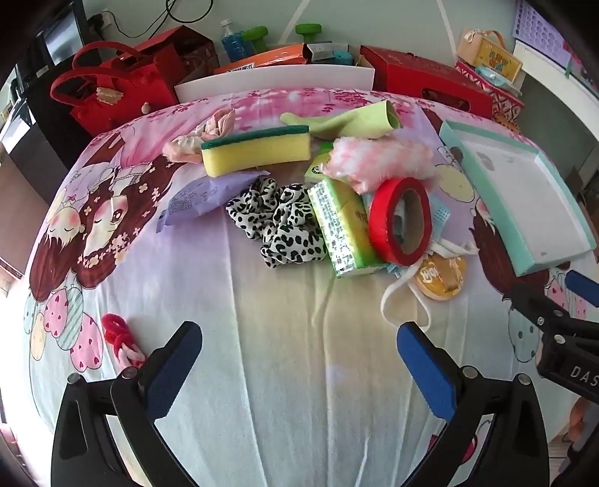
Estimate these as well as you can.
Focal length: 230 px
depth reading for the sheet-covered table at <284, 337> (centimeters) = 14.8
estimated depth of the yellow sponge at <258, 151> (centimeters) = 17.3
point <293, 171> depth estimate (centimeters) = 21.0
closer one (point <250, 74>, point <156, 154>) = point <156, 154>
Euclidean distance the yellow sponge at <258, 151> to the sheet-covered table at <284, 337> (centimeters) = 14.5
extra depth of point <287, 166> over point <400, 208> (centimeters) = 7.3
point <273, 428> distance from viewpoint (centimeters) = 11.9
